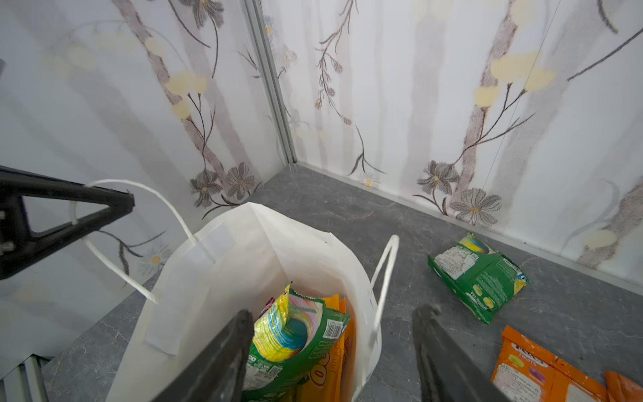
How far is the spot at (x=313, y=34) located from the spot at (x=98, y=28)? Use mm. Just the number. 399
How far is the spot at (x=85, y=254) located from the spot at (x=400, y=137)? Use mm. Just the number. 726
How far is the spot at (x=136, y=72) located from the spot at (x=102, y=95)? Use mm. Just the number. 72
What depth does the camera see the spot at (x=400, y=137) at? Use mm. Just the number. 563
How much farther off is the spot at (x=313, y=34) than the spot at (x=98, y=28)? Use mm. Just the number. 147
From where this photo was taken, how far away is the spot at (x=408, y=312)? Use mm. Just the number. 423
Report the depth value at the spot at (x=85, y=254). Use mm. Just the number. 466
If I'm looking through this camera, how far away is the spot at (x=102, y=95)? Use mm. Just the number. 420
